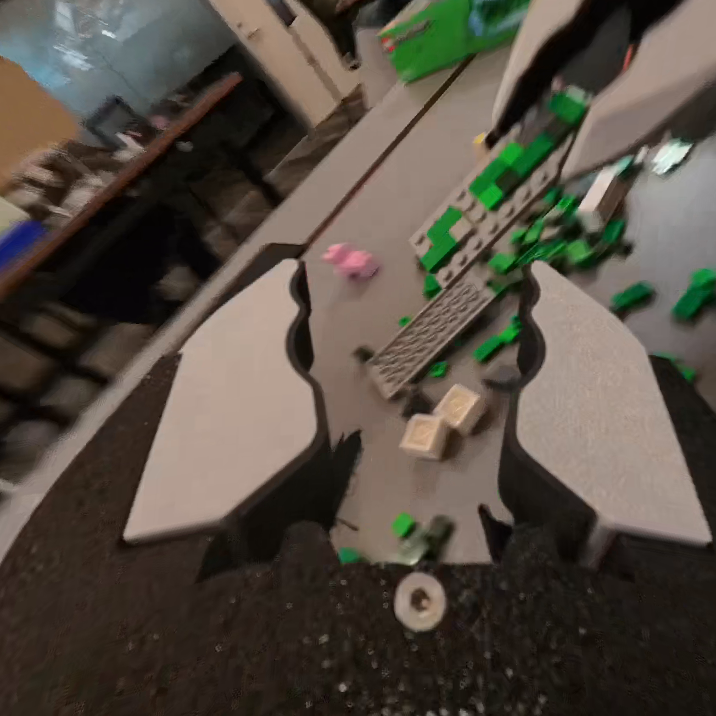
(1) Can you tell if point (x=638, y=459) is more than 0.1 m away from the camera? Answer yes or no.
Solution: no
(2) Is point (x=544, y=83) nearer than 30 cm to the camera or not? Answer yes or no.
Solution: yes
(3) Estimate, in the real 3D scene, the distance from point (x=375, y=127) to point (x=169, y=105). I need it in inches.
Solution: about 60.3 in
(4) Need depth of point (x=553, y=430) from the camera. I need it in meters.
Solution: about 0.073 m
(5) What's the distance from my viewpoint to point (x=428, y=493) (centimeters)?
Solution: about 20.0 cm
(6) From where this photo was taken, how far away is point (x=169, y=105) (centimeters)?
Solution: about 171.4 cm
